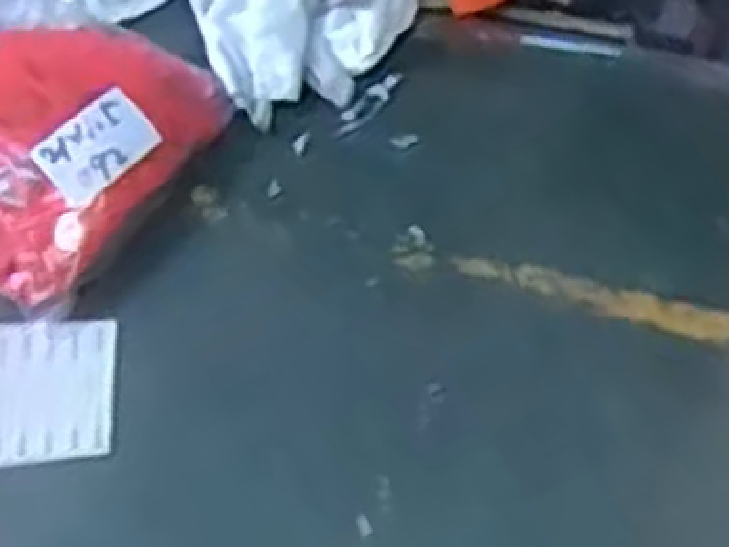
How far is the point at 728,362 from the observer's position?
2.435ft

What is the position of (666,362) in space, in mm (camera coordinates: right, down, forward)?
(155, 46, 742)

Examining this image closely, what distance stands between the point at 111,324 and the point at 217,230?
3.46 inches

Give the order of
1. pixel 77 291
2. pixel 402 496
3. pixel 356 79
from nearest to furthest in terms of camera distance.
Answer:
1. pixel 402 496
2. pixel 77 291
3. pixel 356 79

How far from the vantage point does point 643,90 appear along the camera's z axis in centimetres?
85.7

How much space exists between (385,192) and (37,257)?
0.20m

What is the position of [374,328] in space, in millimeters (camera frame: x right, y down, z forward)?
(5, 28, 741)

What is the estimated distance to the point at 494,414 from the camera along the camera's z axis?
0.71m

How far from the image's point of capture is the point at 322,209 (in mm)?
809

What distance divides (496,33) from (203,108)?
0.20 metres

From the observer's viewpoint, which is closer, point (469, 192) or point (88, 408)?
point (88, 408)

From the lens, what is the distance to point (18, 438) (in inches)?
27.71

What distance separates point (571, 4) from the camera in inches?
36.06

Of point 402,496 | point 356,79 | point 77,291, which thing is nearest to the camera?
point 402,496

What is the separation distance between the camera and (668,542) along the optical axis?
675 millimetres

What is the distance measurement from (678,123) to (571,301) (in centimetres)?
14.8

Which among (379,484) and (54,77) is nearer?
(379,484)

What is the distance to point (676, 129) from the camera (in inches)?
32.97

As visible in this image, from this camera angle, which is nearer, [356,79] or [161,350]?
[161,350]

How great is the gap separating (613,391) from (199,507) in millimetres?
217

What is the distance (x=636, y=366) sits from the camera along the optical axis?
0.74m

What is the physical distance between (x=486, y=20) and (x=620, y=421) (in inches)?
12.15

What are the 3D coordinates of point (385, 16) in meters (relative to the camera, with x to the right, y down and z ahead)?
(0.013, -0.156, 0.857)
